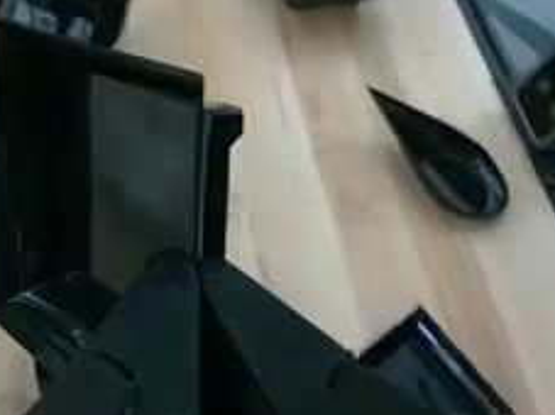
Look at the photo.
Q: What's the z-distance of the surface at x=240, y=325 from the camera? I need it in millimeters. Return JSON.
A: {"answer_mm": 84}
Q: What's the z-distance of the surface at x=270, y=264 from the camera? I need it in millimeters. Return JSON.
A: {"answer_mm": 392}
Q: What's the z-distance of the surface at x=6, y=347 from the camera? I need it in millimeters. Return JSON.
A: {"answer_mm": 321}
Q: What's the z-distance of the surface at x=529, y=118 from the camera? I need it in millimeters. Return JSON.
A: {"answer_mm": 496}
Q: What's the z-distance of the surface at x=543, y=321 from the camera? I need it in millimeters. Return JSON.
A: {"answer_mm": 438}
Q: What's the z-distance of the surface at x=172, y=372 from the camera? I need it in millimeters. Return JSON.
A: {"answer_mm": 72}
